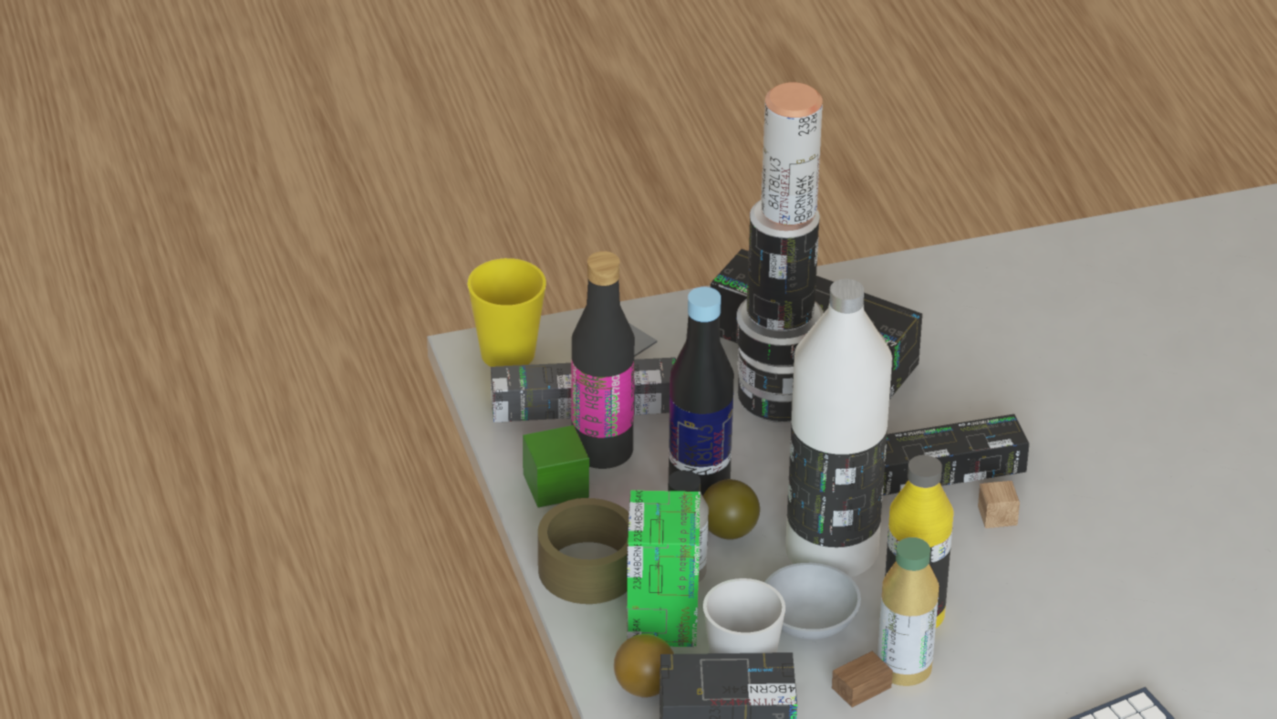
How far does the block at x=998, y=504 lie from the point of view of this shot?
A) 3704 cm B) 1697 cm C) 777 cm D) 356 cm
D
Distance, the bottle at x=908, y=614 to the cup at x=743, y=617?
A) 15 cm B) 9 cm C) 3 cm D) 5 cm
A
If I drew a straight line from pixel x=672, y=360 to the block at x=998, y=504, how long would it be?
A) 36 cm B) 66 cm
A
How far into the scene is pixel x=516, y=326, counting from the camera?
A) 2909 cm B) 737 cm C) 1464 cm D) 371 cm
D
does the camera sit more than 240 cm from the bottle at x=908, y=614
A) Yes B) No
A
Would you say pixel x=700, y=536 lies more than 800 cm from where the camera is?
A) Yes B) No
B
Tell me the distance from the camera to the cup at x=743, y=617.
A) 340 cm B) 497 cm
A
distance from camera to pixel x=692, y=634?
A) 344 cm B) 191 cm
A
